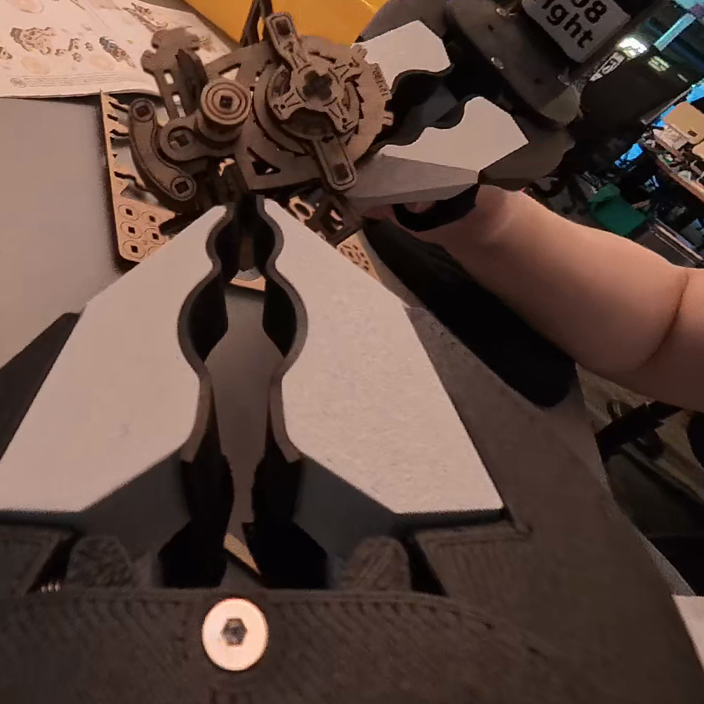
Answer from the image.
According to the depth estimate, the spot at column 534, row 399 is 39.3 cm from the camera.
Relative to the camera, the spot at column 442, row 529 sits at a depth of 7.1 cm.
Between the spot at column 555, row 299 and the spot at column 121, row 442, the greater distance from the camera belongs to the spot at column 555, row 299.
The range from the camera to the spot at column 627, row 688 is 6.2 cm.
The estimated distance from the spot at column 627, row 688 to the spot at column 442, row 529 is 2.0 cm.
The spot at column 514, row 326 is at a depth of 41.4 cm.
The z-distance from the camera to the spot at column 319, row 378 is 8.4 cm.
